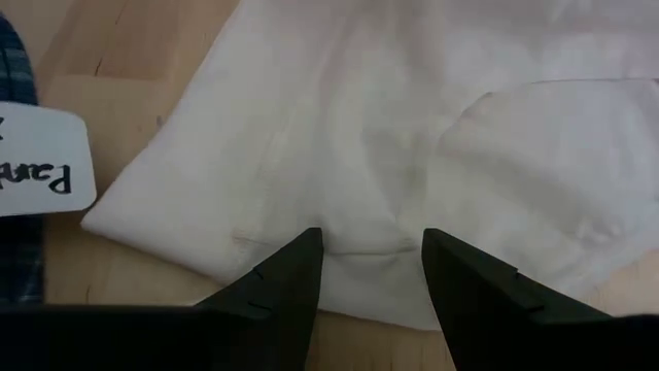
**In terms of distance from the camera, does the spot at pixel 119,273 exceed the spot at pixel 268,85?**
Nope.

**In terms of distance from the camera, does the spot at pixel 470,61 exceed the spot at pixel 383,265?**
Yep.

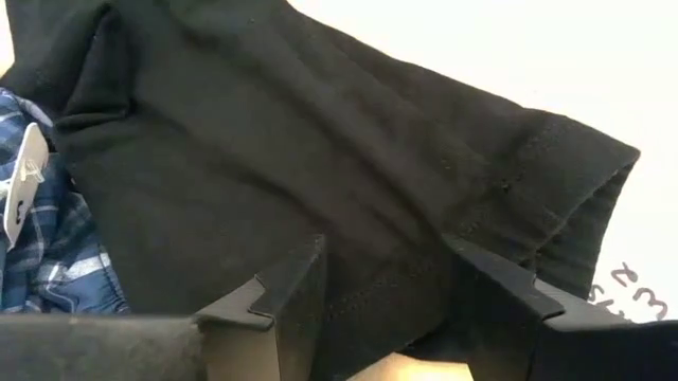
**In terms of distance from the camera, does the spot at pixel 479,258 exceed the white tag at 21,191?**
Nope.

**In terms of distance from the camera, does the spot at pixel 502,321 exceed the spot at pixel 68,83?**
Nope.

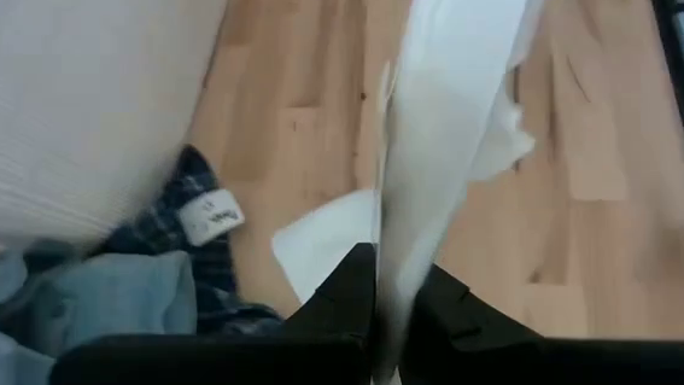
**In terms of distance from the camera, does the spot at pixel 12,291 exceed the small white tag at 214,214?**
Nope.

**In terms of distance from the camera, does the spot at pixel 504,284 exceed the spot at pixel 9,222?**
Yep.

